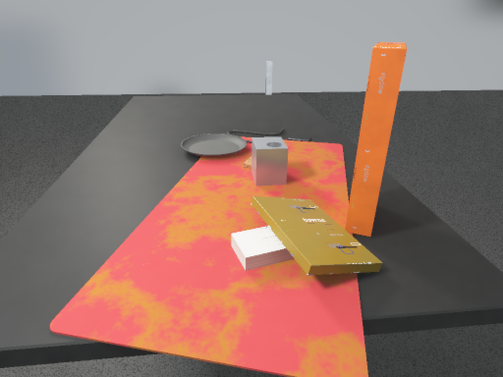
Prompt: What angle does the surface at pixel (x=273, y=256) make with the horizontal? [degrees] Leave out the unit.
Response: 89

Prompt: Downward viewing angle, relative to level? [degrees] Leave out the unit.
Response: 26

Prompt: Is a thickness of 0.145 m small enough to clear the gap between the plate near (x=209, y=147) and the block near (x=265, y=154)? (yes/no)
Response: no

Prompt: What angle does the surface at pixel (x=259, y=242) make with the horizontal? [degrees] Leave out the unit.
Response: 0

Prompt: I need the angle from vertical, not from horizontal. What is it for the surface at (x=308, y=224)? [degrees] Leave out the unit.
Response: 76

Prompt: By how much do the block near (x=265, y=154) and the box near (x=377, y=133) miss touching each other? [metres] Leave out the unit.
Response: 0.123

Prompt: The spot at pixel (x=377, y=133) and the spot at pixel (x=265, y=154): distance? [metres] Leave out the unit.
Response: 0.226

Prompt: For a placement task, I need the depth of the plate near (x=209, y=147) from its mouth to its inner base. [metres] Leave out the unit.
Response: 0.012

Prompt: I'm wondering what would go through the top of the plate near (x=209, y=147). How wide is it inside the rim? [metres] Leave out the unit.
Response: 0.147

